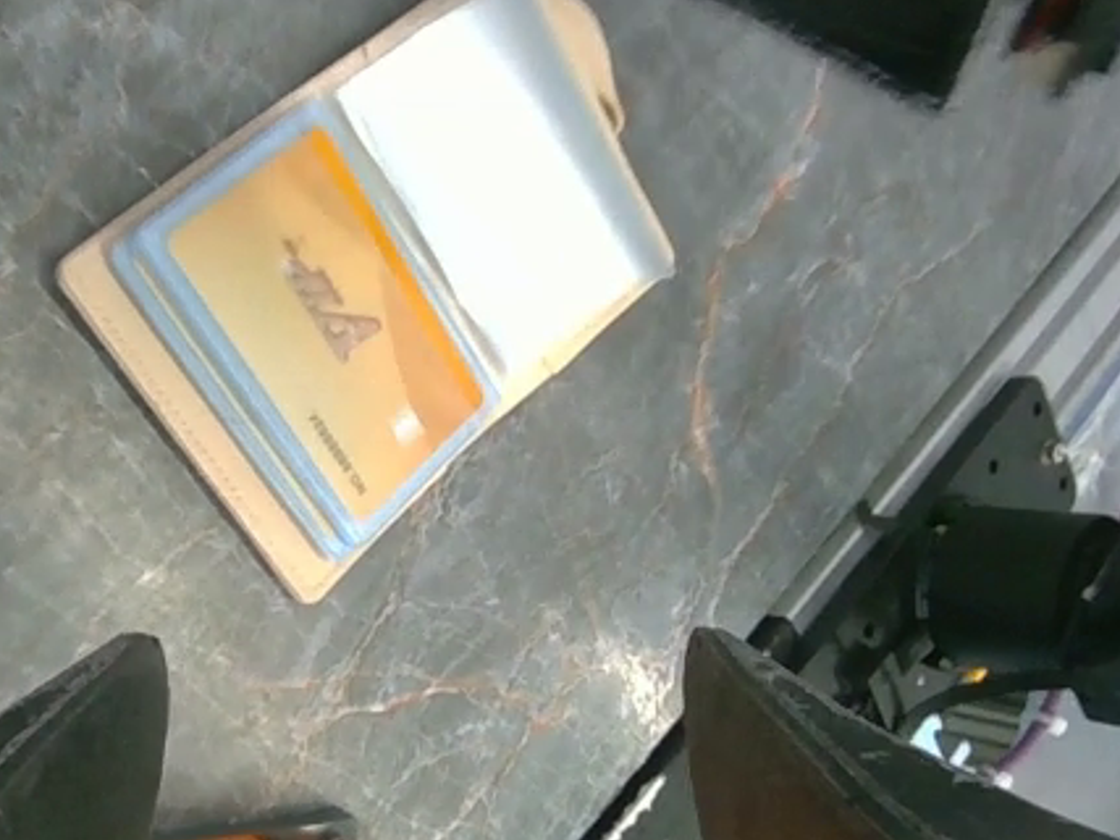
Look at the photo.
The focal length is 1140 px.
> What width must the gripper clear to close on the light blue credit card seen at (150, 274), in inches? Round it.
4 inches
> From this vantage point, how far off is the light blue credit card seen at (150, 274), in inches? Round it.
10 inches
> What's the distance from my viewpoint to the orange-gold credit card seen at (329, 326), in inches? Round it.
11 inches
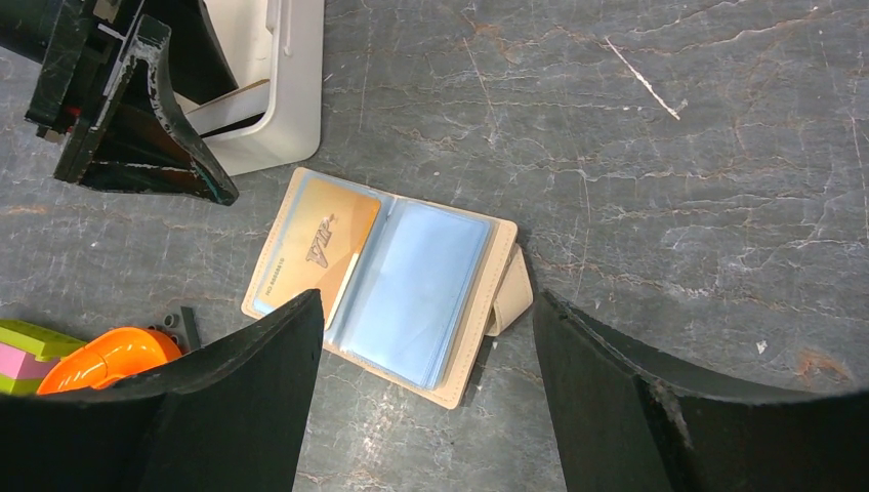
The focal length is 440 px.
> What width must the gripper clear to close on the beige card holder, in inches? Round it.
4 inches
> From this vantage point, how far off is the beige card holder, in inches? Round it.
10 inches
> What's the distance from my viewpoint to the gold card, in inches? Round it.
11 inches
